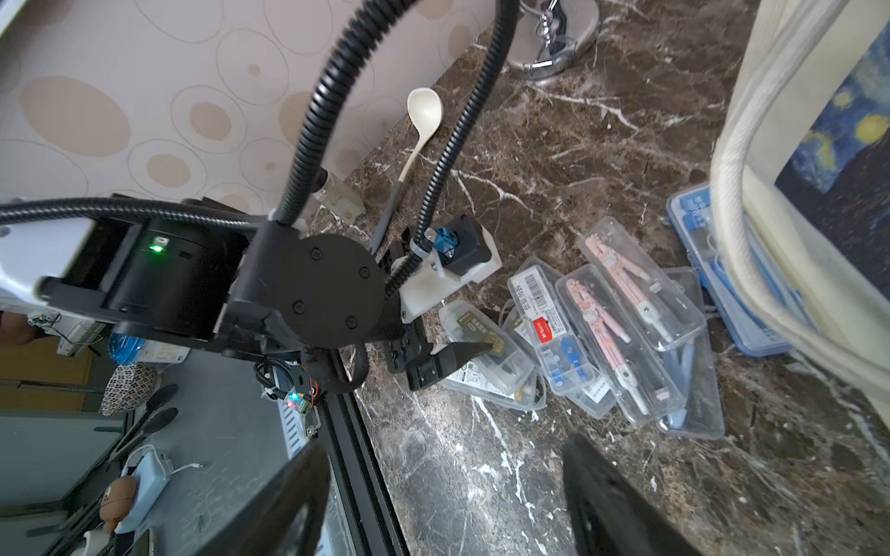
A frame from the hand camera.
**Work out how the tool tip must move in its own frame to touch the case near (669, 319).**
7.6 in to the right / 2.5 in down / 6.4 in forward

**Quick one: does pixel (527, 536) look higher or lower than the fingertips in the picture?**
lower

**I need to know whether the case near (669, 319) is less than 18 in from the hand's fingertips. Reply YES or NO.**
YES

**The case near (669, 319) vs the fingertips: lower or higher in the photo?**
higher

